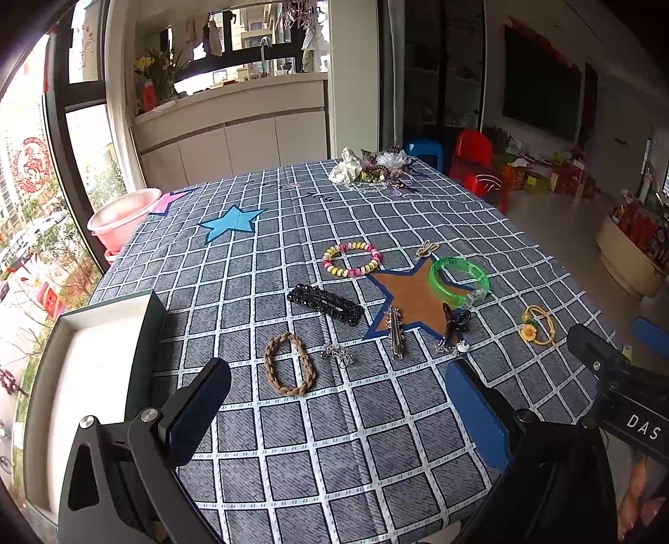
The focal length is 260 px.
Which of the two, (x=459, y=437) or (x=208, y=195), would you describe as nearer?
(x=459, y=437)

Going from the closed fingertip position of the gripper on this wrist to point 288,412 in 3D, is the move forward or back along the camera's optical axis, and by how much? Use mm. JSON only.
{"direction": "forward", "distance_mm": 56}

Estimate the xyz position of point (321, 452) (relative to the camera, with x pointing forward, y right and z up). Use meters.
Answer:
(0.162, -0.012, -0.123)

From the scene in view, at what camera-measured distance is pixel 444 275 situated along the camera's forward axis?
300mm

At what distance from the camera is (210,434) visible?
167mm

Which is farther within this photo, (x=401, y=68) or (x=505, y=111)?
(x=505, y=111)

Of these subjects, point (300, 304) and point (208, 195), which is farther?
point (208, 195)

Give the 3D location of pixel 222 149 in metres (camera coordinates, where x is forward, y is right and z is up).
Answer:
(1.209, -0.651, 0.776)

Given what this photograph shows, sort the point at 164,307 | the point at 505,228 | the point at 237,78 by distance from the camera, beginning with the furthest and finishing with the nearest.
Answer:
the point at 237,78, the point at 505,228, the point at 164,307

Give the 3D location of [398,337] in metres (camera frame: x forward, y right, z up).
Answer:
(0.228, 0.056, -0.046)

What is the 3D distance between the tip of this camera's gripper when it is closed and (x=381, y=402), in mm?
91

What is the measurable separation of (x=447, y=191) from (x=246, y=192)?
1.456 ft

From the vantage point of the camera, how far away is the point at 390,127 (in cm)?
126.1

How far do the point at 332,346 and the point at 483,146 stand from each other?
190.0 cm

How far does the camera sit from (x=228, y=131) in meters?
1.152

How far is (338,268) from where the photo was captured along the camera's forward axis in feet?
1.033

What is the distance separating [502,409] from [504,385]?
167 mm

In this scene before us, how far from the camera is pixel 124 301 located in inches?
9.50

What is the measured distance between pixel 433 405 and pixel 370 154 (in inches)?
23.29

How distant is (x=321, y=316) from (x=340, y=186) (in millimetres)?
346

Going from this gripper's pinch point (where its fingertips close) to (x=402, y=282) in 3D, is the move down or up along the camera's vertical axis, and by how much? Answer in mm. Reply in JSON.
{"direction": "up", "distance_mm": 39}

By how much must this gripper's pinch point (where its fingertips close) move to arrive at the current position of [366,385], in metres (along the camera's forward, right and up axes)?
(0.072, 0.024, -0.047)

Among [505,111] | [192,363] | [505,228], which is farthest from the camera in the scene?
[505,111]

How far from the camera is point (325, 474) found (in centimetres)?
14.9

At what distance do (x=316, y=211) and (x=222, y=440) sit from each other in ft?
1.194

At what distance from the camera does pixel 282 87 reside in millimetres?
1066

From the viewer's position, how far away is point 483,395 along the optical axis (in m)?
0.074
